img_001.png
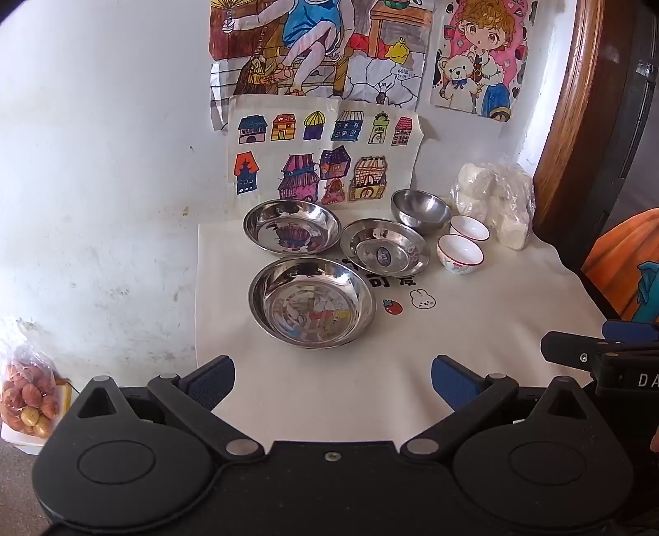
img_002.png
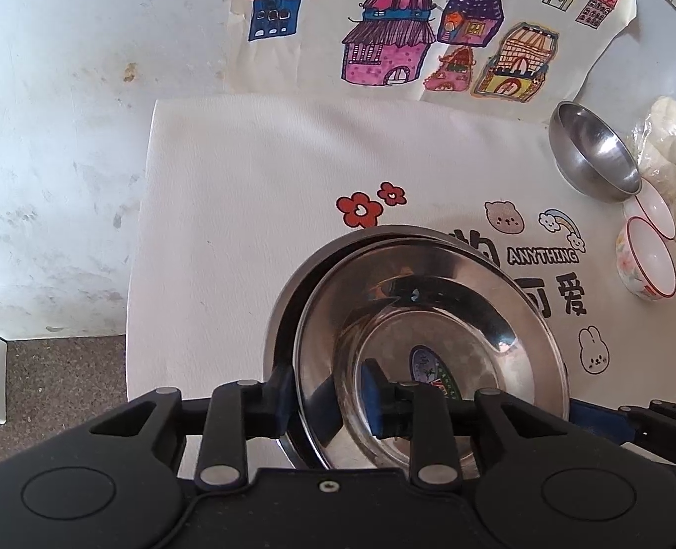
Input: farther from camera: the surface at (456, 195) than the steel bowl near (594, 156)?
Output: no
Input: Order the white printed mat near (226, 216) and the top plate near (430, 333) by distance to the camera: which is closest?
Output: the top plate
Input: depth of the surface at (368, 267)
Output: about 0.173 m
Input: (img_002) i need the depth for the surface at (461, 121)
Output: about 0.322 m
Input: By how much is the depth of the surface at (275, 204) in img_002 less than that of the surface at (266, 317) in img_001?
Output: 0.125 m
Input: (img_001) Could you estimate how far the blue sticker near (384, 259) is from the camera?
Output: about 0.510 m
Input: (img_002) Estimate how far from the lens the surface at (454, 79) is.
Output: about 0.303 m
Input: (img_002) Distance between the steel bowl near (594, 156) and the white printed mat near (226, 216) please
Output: about 0.373 m
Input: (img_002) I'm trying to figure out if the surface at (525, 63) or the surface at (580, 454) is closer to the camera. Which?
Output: the surface at (580, 454)
